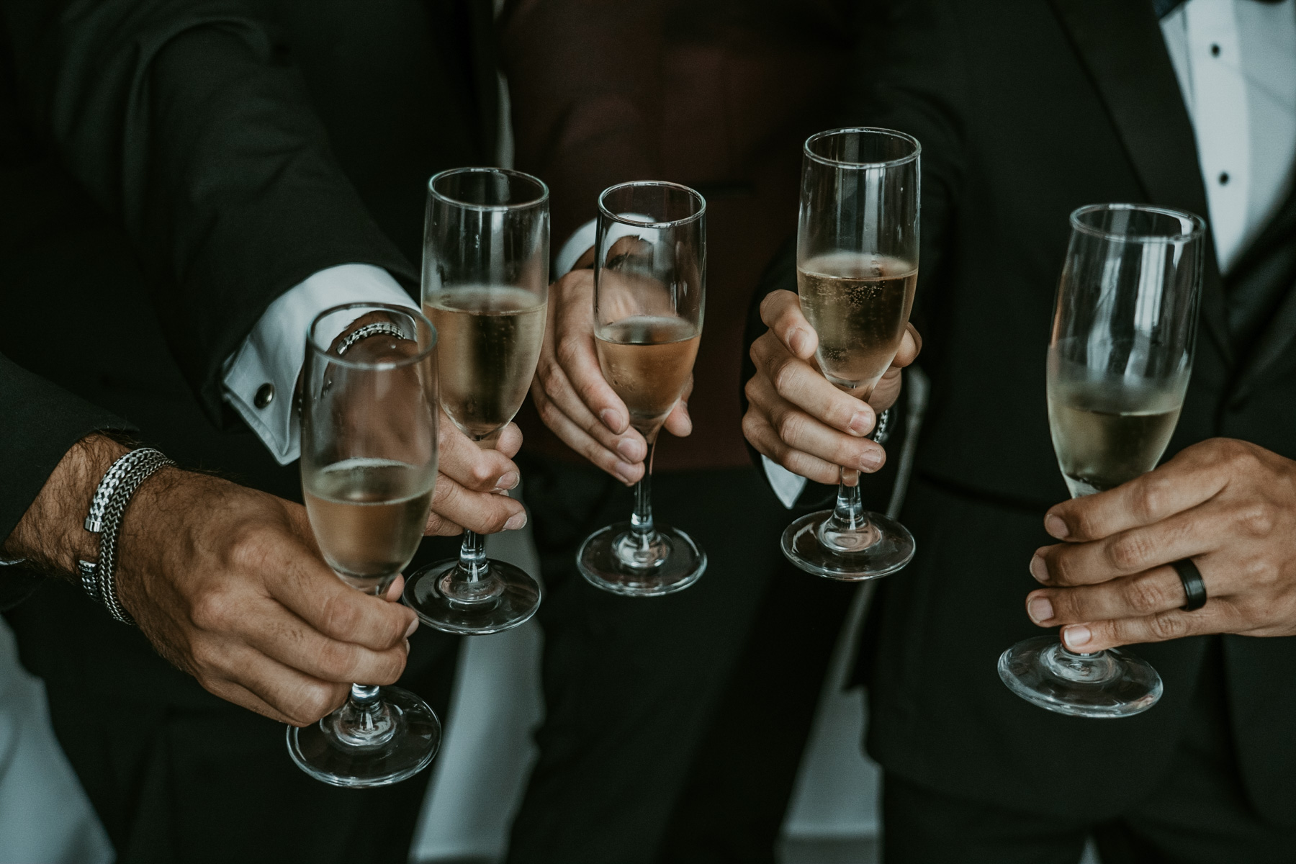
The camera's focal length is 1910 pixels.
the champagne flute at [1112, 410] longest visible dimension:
20.1 cm.
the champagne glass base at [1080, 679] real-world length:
6.9 cm.
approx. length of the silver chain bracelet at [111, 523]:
6.2 cm.
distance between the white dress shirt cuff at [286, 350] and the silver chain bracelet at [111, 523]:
11.0 cm.
